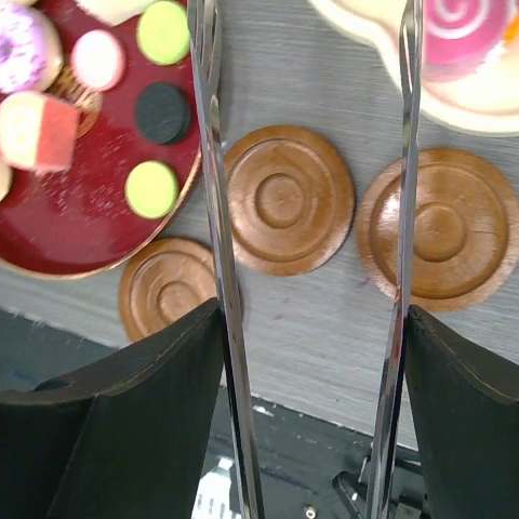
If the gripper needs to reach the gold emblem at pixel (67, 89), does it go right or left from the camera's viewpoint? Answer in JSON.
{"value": "left"}
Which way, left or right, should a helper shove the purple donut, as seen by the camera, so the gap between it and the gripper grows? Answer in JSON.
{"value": "left"}
